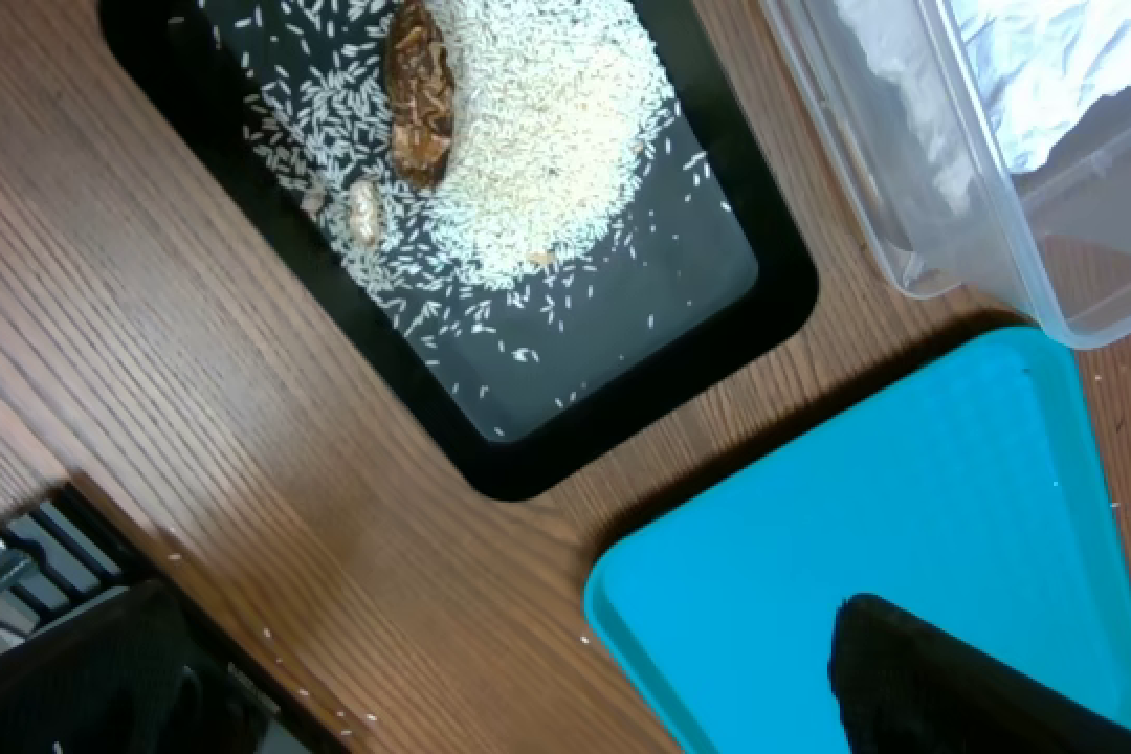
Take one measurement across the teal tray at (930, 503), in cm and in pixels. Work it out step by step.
Physical size ≈ 32.6 cm
Edges: (609, 647), (1113, 521)
Apparent size = √((1113 - 609)² + (647 - 521)²) = 520 px
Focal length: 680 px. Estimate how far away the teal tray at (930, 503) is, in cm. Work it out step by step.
Depth = focal length × physical size / apparent size = 680 × 32.6 / 520 = 42.6 cm
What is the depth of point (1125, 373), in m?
0.391
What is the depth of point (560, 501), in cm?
37.9
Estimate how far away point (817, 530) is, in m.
0.407
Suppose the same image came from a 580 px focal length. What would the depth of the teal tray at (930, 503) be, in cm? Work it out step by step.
Depth = focal length × physical size / apparent size = 580 × 32.6 / 520 = 36.4 cm
